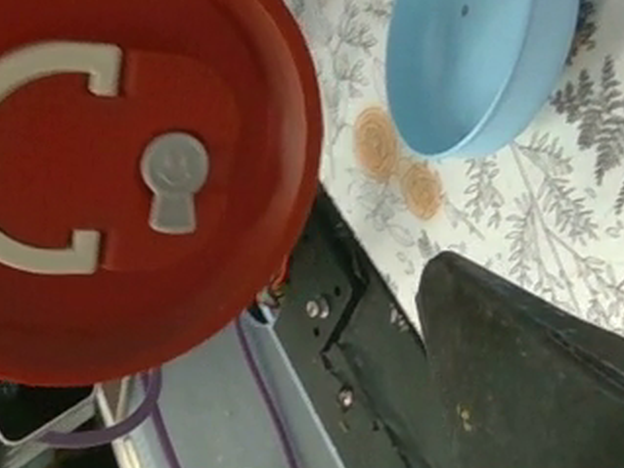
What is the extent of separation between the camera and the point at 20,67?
0.576 ft

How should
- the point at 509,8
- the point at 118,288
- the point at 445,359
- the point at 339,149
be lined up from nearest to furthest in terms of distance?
the point at 445,359, the point at 118,288, the point at 509,8, the point at 339,149

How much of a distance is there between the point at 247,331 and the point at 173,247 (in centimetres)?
41.9

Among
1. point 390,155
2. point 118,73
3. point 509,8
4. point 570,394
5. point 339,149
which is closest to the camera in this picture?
point 570,394

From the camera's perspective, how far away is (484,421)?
0.125 m

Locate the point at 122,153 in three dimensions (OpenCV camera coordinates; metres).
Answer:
(-0.045, -0.019, 0.194)

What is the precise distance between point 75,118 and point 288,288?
1.195 ft

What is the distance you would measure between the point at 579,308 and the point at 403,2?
0.149m

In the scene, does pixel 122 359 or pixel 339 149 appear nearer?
pixel 122 359

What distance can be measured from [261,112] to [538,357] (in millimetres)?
119

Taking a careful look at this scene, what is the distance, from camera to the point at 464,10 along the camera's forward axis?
1.216 feet

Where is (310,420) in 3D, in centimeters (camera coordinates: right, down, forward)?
(-0.4, 11.8, 56.0)

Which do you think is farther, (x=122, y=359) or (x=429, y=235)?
(x=429, y=235)

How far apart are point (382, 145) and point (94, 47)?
280mm

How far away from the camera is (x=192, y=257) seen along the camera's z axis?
8.43 inches

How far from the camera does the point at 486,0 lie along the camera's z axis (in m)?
0.359

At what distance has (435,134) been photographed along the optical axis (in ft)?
1.193

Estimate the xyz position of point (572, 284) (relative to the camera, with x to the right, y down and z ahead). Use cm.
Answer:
(10.1, 1.9, 35.7)

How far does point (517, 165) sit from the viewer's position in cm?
37.1

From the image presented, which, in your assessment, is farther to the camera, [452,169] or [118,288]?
[452,169]

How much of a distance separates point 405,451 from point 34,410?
222 millimetres

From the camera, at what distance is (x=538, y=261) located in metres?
0.371

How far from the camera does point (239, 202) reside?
0.214 m
